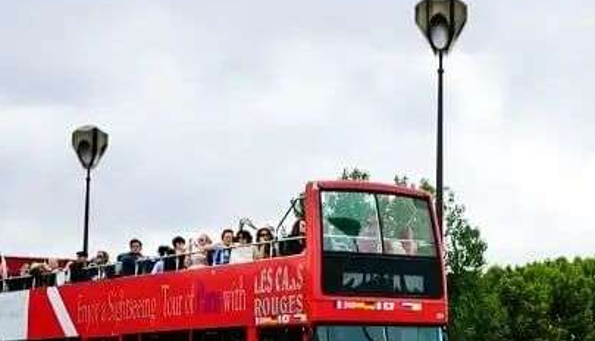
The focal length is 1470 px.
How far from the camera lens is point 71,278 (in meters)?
27.0

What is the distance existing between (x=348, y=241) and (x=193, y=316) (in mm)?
3381

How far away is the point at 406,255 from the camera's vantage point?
21.5 m

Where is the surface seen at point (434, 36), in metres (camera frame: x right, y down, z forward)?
(2.61, -2.56, 28.11)

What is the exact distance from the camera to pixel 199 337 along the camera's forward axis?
23084mm

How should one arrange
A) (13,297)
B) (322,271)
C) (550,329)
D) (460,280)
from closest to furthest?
1. (322,271)
2. (13,297)
3. (460,280)
4. (550,329)

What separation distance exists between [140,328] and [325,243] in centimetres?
495

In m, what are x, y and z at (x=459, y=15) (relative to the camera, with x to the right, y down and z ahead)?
(3.08, -2.95, 28.04)

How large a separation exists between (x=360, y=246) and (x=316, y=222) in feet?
2.53

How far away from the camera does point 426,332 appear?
2142 centimetres

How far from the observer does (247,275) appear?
72.2ft

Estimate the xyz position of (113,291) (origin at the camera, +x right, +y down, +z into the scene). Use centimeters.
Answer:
(-314, 207, 2526)

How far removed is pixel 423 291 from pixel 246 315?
266 centimetres

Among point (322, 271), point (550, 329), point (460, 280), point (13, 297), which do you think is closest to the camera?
point (322, 271)

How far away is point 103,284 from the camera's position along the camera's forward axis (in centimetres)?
2564

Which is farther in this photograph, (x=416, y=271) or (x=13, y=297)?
(x=13, y=297)

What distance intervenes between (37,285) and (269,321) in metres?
7.94

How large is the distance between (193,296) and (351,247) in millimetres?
3346

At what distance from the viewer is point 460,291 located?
6212cm

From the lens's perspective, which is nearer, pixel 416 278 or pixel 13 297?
pixel 416 278

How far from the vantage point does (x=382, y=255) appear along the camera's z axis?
69.8ft

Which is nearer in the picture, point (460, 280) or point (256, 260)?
point (256, 260)

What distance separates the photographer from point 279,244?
21.6m
